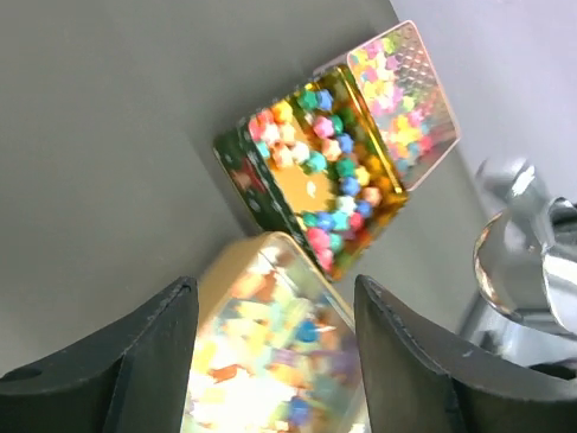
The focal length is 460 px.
Input: Can you tell how far the spot at (100, 177) is from the camera?
Output: 34.8 cm
Input: distance camera the spot at (133, 0)
Output: 39.1 cm
Input: Could you check which is nearer to the camera, the spot at (425, 379) or the spot at (288, 265)?
Output: the spot at (425, 379)
Input: Which has the lower depth value, the spot at (397, 318) or the spot at (229, 258)?
Output: the spot at (397, 318)
Input: Range to the spot at (94, 403)?
Output: 6.5 cm
Input: Please give distance of the spot at (94, 403) from the spot at (100, 177).
Output: 31.1 cm
Input: How far is the spot at (229, 258) located from the spot at (397, 318)?
Output: 30.2 cm
Input: Can you measure the spot at (425, 379) to the spot at (133, 0)?
Output: 40.9 cm
